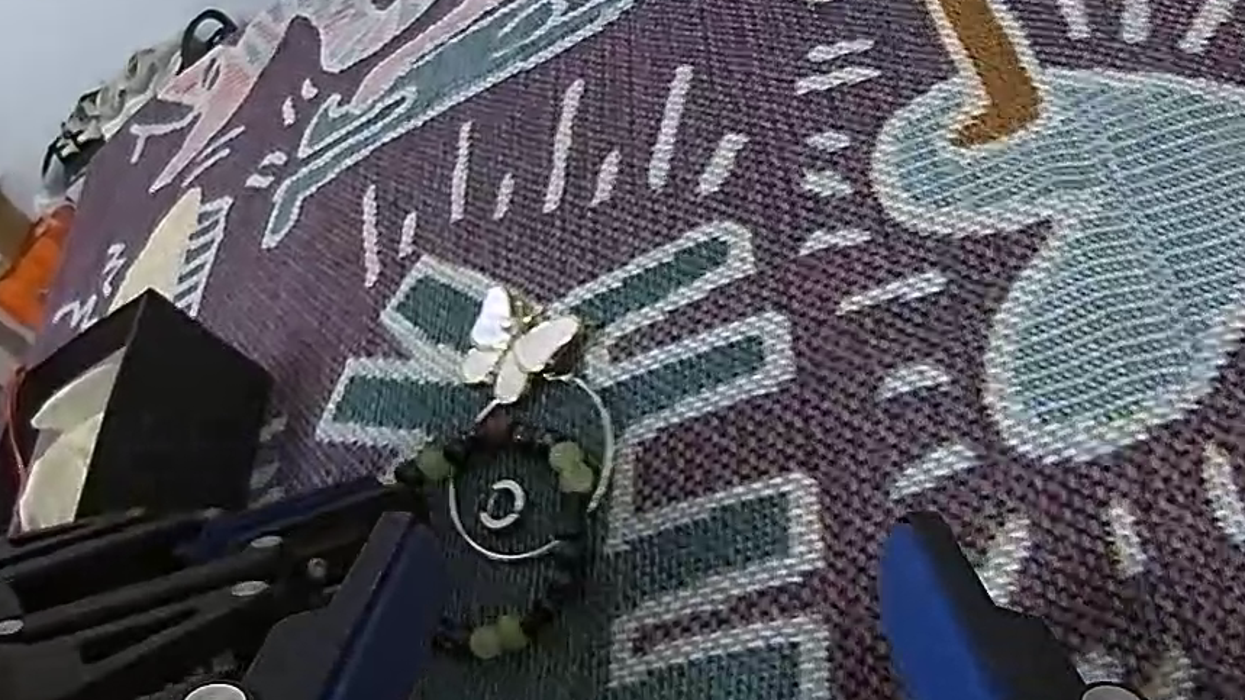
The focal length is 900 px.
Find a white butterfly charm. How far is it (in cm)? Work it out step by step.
Pixel: (519, 342)
Endpoints: (495, 399), (535, 308)
Size in the image = sqrt((535 - 495)**2 + (399 - 308)**2) = 99 px
Actual size ~ 2.8 cm
Distance = focal length * actual size / size in the image = 900 * 2.8 / 99 = 25.5 cm
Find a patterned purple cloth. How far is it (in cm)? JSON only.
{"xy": [979, 173], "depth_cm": 20.4}
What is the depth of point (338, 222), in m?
0.342
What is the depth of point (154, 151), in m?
0.525
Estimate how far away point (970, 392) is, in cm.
17.4
